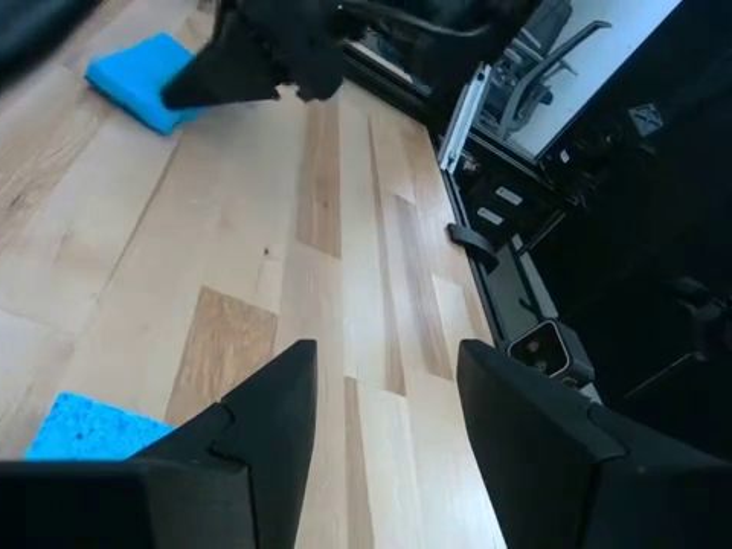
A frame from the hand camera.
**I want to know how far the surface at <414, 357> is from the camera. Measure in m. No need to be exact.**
about 0.33 m

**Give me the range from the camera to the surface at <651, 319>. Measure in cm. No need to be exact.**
about 222 cm

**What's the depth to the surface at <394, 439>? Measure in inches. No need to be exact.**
about 11 in

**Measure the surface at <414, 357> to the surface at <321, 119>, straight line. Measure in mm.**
about 292 mm

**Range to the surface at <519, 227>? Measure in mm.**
about 803 mm

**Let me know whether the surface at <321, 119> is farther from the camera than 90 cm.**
no

